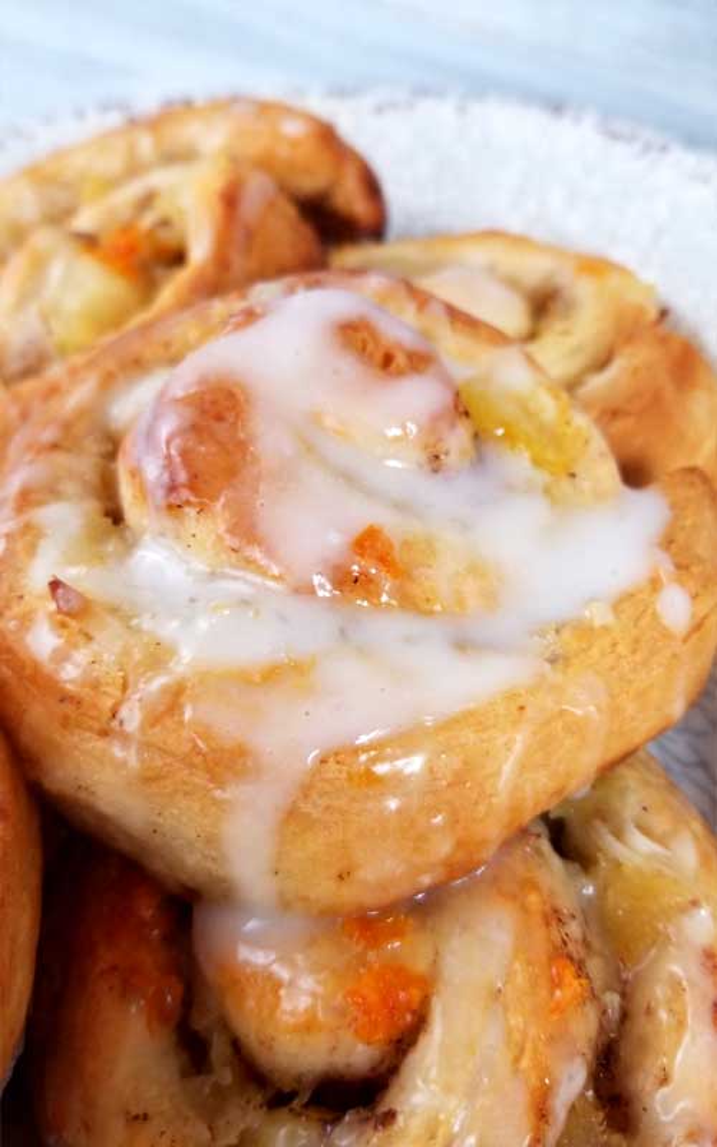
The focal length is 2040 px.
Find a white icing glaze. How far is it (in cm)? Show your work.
Location: (314, 522)
Edges: (35, 638), (658, 496)
Size in pixels = √((658 − 35)² + (638 − 496)²) = 639 px
Actual size ≈ 7.3 cm
Distance = focal length × actual size / size in pixels = 2040 × 7.3 / 639 = 23.3 cm
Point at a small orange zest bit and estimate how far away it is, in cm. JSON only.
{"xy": [386, 1002], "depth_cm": 22.4}
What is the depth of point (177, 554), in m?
0.23
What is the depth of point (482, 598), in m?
0.23
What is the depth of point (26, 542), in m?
0.24
